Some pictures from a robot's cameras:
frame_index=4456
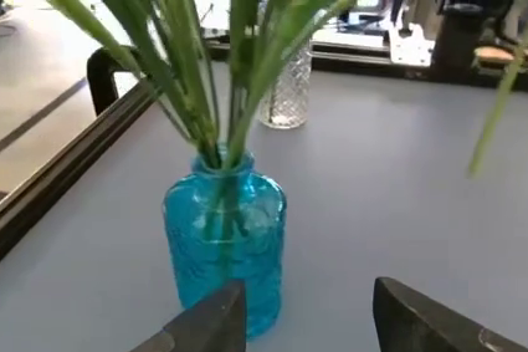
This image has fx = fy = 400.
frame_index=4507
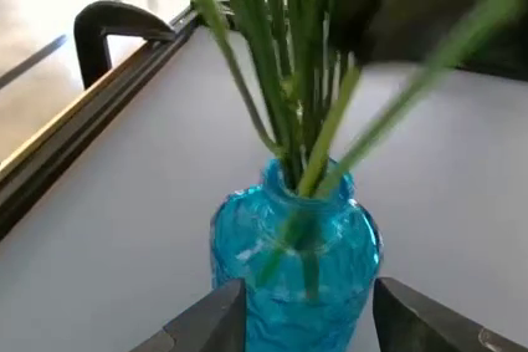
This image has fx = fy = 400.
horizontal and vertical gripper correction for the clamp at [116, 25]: left: 17 cm, up: 11 cm
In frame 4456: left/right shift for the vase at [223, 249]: left: 3 cm
